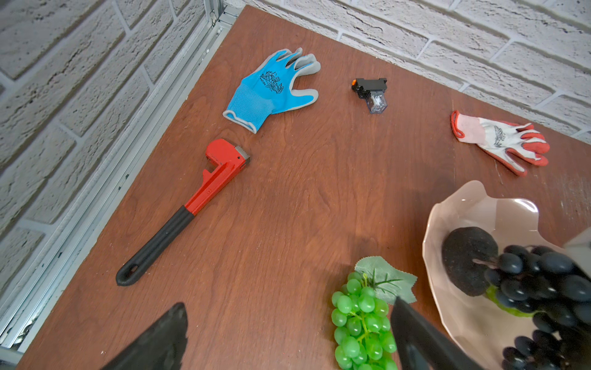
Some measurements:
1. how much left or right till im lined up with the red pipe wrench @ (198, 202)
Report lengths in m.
About 0.132 m left.
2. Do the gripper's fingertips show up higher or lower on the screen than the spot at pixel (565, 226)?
In the 2D image, the gripper's fingertips appear lower than the spot at pixel (565, 226).
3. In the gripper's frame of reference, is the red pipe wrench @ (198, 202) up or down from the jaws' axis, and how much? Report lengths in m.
In gripper coordinates, the vertical correction needed to align with the red pipe wrench @ (198, 202) is 0.059 m down.
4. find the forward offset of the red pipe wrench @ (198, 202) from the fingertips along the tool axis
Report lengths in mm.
The red pipe wrench @ (198, 202) is 192 mm ahead.
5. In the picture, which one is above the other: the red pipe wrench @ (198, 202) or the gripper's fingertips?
In the picture, the red pipe wrench @ (198, 202) is above the gripper's fingertips.
